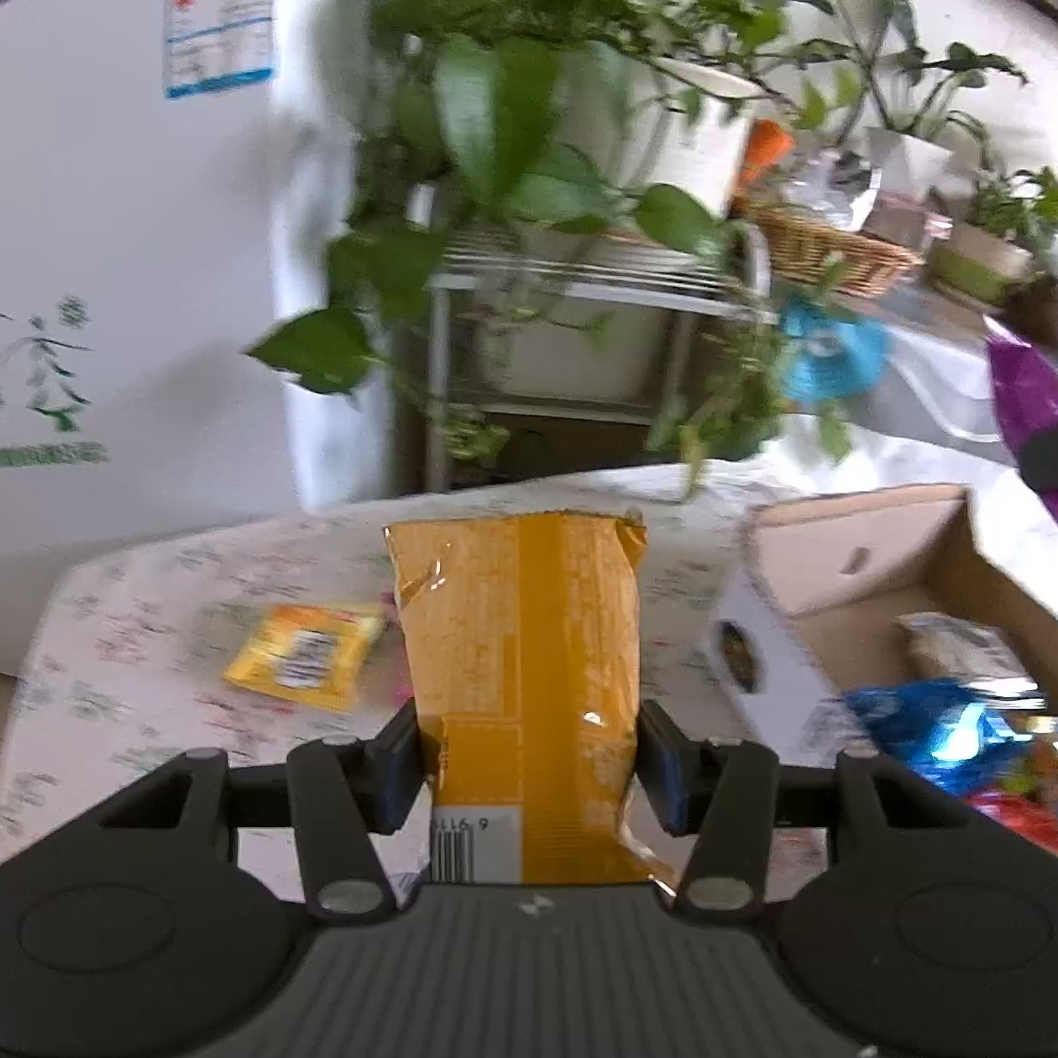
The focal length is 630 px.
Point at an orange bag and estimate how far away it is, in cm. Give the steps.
Pixel: (526, 672)
Opposite edges: (414, 701), (638, 697)
Size in pixels = √((638 - 414)² + (701 - 697)²) = 224 px
Actual size ≈ 4.3 cm
Depth = focal length × actual size / size in pixels = 630 × 4.3 / 224 = 12.1 cm
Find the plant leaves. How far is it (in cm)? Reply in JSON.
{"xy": [484, 126], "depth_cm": 21.8}
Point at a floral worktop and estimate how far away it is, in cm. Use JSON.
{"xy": [149, 637], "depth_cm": 30.2}
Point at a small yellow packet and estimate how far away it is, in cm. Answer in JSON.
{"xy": [303, 656], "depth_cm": 28.5}
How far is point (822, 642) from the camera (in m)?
0.314
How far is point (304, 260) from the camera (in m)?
0.318
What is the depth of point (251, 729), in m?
0.263
